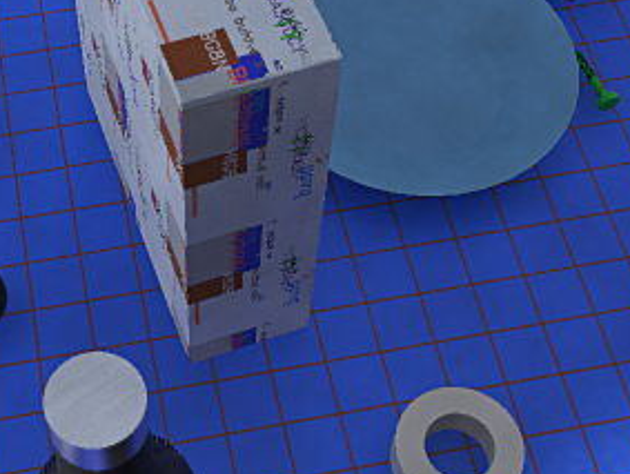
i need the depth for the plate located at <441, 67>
The camera is 29.0 in from the plate located at <441, 67>.
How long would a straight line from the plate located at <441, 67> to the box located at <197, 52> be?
I get 11.6 in.
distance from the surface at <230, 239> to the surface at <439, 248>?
Around 6.5 in.
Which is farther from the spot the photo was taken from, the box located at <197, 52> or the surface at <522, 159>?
It would be the surface at <522, 159>.
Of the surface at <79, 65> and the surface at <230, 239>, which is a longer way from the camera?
The farther one is the surface at <79, 65>.
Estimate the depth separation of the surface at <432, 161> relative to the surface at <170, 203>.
Roughly 6.0 in farther from the camera.
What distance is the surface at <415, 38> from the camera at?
29.3 in, roughly.
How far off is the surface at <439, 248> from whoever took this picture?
Roughly 26.8 in from the viewpoint.
